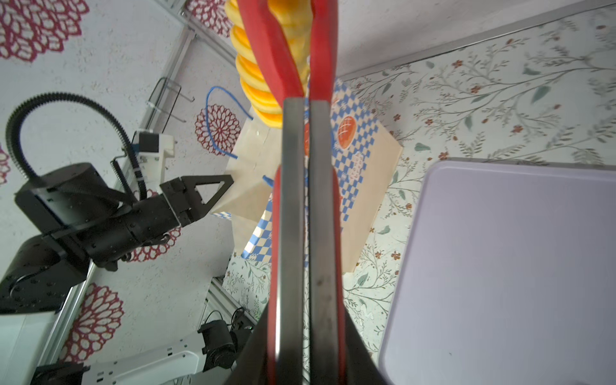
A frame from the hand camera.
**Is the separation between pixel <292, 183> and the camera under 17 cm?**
yes

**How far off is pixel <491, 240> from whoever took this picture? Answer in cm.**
32.8 cm

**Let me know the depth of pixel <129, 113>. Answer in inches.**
23.6 in

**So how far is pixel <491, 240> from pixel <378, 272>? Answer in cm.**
19.2 cm

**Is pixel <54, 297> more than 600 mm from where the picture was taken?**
no

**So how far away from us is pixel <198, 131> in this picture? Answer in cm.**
72.8 cm

